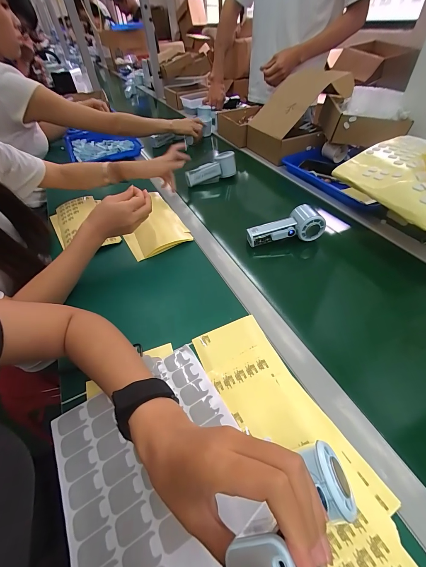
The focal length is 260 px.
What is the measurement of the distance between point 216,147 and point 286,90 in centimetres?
30.9

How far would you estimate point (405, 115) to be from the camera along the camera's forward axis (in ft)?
2.218

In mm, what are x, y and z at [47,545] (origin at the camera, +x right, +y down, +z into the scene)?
(-237, 377, 367)

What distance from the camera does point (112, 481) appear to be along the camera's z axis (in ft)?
0.911

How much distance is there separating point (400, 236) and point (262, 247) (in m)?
0.291

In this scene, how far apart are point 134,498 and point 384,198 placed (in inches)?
23.14

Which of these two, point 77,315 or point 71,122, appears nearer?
point 77,315

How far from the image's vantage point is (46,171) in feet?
2.029

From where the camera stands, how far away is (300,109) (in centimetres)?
75.8

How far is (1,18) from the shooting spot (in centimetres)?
62.0

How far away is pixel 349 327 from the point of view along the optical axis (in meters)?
1.030

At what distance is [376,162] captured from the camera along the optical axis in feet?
1.754

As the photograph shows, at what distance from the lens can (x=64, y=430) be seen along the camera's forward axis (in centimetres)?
31.7

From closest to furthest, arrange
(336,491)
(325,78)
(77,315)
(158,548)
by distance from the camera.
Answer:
(336,491) → (158,548) → (77,315) → (325,78)

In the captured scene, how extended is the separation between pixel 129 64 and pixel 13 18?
161.8 centimetres

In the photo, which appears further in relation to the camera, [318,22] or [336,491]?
[318,22]

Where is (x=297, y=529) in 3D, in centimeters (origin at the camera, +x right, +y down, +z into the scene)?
(4.5, 13.0, 13.5)

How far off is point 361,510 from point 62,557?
0.397m

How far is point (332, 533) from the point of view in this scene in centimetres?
24.0

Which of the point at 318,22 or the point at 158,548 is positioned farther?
the point at 318,22

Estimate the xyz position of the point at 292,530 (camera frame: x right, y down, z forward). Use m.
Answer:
(0.042, 0.130, 0.134)

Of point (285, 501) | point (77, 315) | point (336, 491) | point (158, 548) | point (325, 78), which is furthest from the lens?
point (325, 78)

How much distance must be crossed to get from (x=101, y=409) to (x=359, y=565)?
305mm
